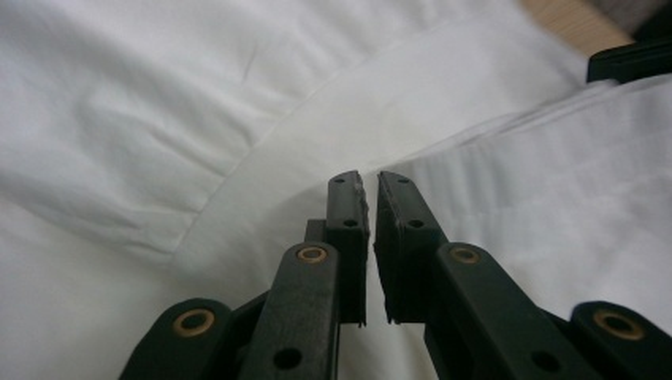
The white garment at (159, 119) — depth? A rough figure will do. Say it as you would aloud.
Seventeen centimetres
Which is the closer of the two, the spot at (645, 65) or the spot at (381, 54)?
The spot at (645, 65)
Say the depth of the spot at (339, 45). A rough figure will do. Say it as you would aloud.
Twenty-three centimetres
Any idea how far the spot at (339, 45) is from the white garment at (159, 119)? A rough figure will do. Say it as you would aloud.
Thirteen centimetres
